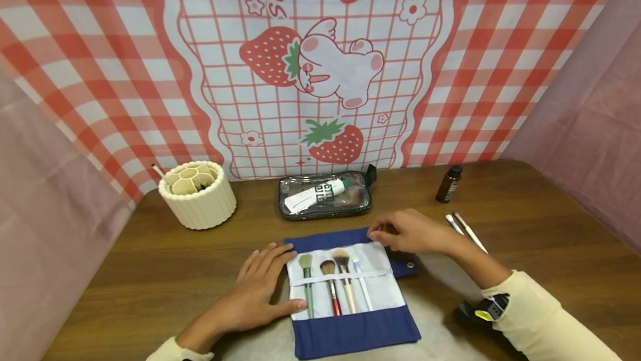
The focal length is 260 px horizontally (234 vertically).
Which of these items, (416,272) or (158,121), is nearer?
(416,272)

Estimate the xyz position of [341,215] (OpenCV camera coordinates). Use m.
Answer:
(0.046, 0.083, 0.561)

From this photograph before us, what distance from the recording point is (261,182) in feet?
2.196

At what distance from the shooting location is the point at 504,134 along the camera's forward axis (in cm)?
65.1

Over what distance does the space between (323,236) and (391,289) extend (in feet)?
0.536

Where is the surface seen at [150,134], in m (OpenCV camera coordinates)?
(-0.354, -0.106, 0.532)

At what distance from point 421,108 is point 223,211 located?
1.633 feet

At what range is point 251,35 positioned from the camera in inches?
15.96

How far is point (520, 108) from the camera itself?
23.64 inches

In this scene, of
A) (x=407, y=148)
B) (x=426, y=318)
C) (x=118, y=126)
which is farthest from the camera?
(x=407, y=148)

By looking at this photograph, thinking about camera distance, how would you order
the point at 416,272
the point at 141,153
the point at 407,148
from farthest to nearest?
the point at 407,148 > the point at 141,153 > the point at 416,272

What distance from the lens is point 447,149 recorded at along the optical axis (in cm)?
67.3

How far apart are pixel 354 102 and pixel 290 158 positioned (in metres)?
0.210

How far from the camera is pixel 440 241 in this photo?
37.5 cm

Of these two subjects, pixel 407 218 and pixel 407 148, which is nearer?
pixel 407 218

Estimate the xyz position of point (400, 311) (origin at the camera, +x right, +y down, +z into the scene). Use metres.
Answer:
(0.125, 0.227, 0.405)

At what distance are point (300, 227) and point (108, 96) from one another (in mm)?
452

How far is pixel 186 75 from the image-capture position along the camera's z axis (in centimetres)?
44.2

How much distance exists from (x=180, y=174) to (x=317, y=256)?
0.321 meters

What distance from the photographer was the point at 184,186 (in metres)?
0.483

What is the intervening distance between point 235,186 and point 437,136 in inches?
20.84

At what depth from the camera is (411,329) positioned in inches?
15.21

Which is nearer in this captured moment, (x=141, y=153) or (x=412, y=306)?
(x=412, y=306)
